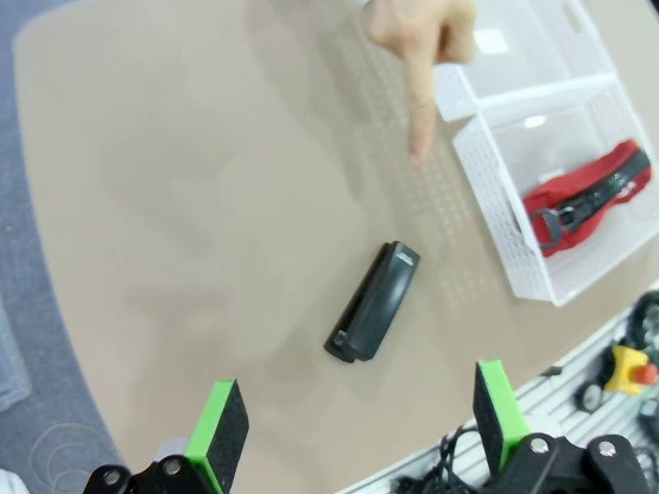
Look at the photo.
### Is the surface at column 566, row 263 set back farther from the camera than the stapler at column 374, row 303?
yes

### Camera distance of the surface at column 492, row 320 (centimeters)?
That's 44.5 centimeters.

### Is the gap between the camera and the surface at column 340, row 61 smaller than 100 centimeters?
yes

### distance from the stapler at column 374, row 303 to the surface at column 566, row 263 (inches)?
They're about 11.0 inches apart.

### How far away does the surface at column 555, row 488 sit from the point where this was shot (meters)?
About 0.078 meters from the camera.

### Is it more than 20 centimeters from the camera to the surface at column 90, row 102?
yes

